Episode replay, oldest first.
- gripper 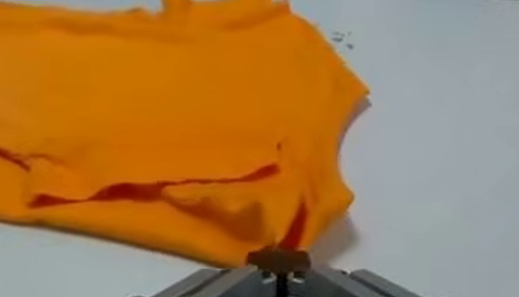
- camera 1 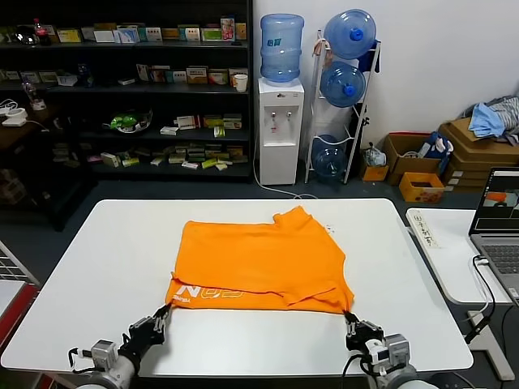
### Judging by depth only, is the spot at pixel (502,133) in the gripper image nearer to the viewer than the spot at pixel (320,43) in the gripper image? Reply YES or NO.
YES.

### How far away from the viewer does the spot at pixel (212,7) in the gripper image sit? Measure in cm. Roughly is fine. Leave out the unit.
51

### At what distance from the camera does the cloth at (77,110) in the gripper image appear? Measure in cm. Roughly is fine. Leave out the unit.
37

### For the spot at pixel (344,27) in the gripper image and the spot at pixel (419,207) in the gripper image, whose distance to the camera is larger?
spot at pixel (344,27) in the gripper image

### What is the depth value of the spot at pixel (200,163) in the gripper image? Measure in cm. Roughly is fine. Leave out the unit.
31

